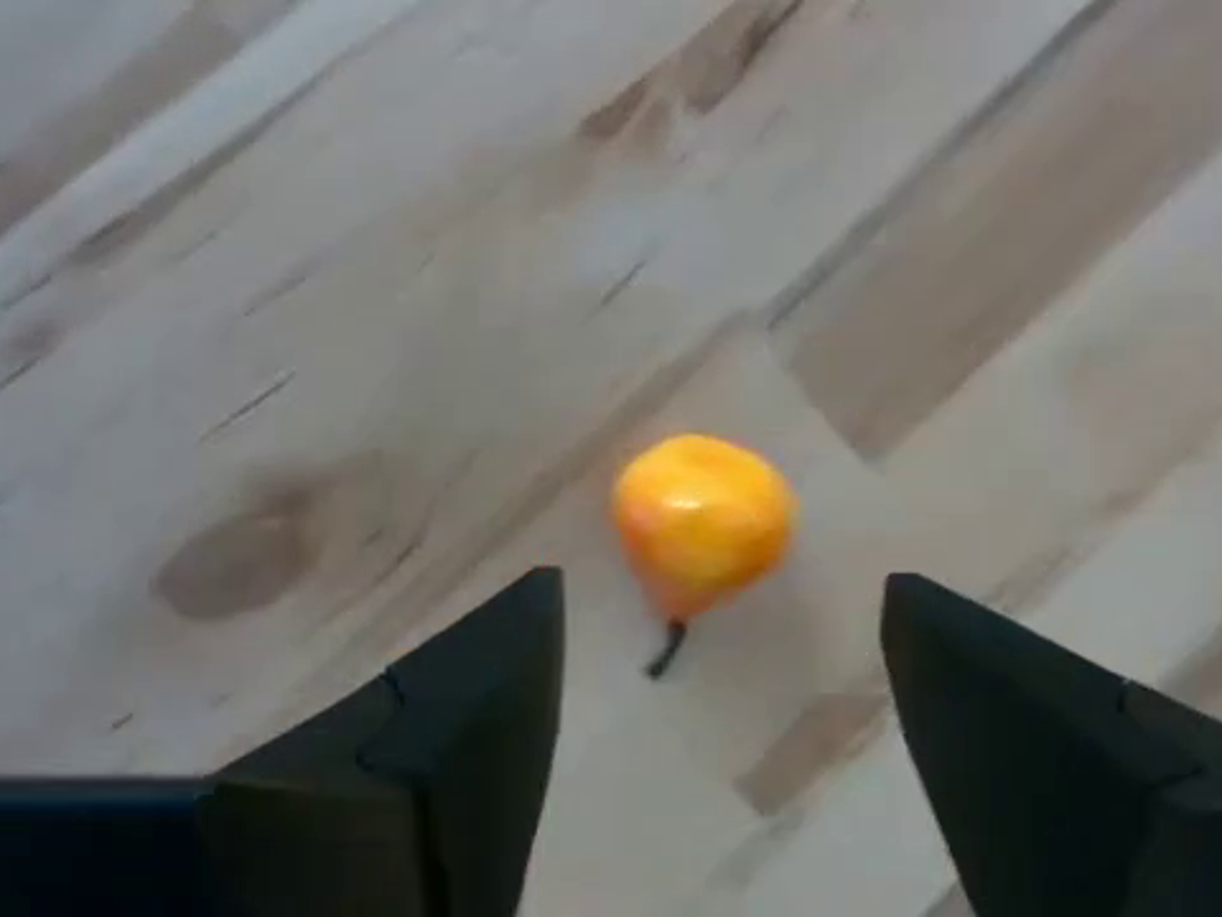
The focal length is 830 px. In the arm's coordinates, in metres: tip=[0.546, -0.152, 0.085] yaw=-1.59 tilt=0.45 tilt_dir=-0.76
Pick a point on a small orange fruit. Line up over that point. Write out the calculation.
Small orange fruit: at (701, 495)
Spot straight below the gripper: (647, 573)
Gap right in the image ~ 0.007 m
Gap up in the image ~ 0.014 m
Image right, in the arm's axes = (cos(yaw), sin(yaw)) = (cos(-1.59), sin(-1.59)) = (-0.019, -1.000)
Image up, in the arm's axes = (-sin(yaw), cos(yaw)) = (1.000, -0.019)
Move = gap right * image right + gap up * image up = 0.007 * (-0.019, -1.000) + 0.014 * (1.000, -0.019) = (0.014, -0.007) m
Goal = tip + move = (0.546, -0.152) + (0.014, -0.007) = (0.560, -0.159) m
Distance to move = sqrt(0.014**2 + (-0.007)**2) = 0.016 m
Lined up before the move (within 0.02 m)? 0.016 < 0.02, so yes
